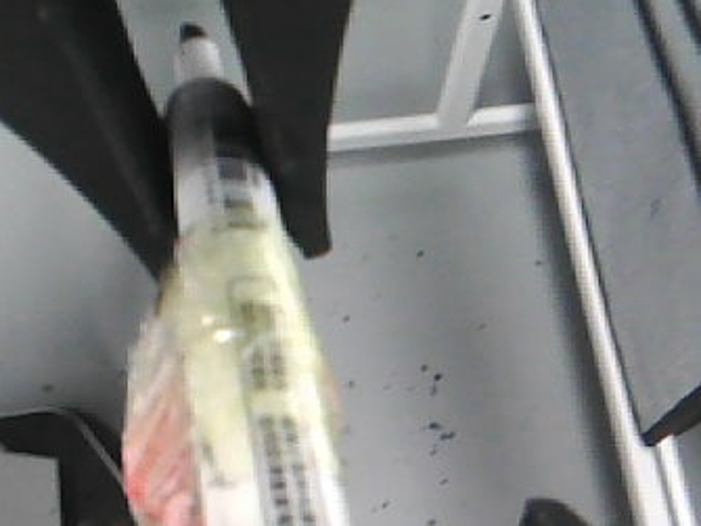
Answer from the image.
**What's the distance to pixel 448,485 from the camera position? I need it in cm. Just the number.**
106.4

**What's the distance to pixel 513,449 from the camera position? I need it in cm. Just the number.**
108.1

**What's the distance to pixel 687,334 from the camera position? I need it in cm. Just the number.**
56.4

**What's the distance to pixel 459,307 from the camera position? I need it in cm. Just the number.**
114.3

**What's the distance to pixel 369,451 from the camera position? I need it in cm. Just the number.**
107.6

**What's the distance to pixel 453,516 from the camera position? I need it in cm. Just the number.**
105.1

